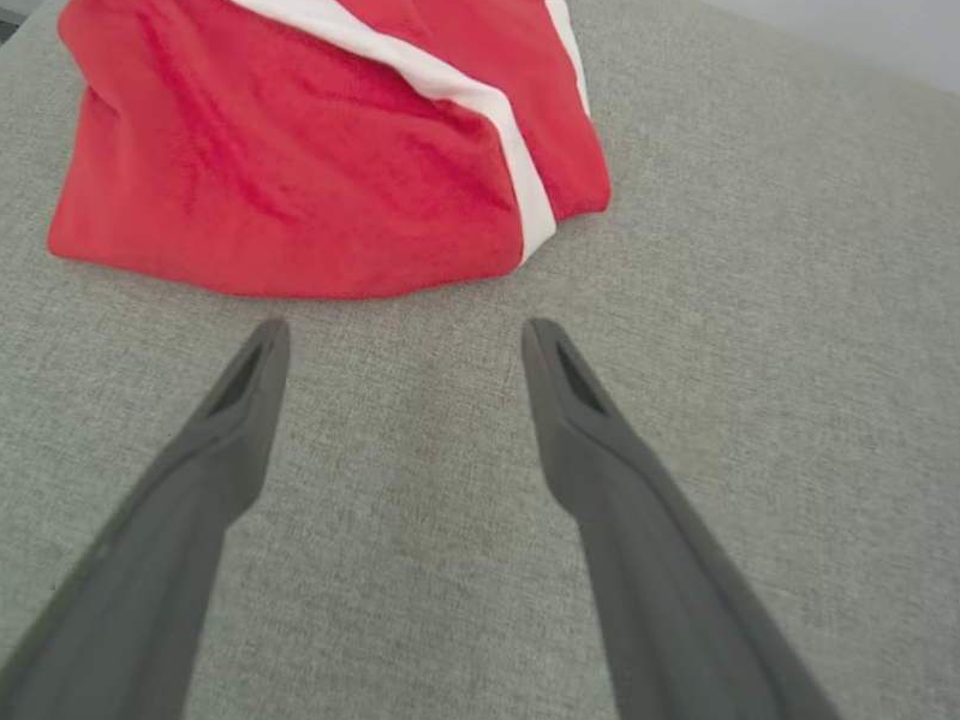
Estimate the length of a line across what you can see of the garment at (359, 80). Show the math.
Real size: about 16.2 cm
Edge pixels: (78, 67), (585, 92)
Size in the image = sqrt((585 - 78)^2 + (92 - 67)^2) = 508 px
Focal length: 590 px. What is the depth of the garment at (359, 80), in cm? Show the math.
Depth = focal length * real size / size in the image = 590 * 16.2 / 508 = 18.8 cm
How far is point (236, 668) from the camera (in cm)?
13.5
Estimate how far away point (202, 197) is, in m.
0.17
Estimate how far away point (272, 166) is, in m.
0.17
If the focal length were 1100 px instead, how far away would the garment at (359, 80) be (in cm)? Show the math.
Depth = focal length * real size / size in the image = 1100 * 16.2 / 508 = 35.1 cm
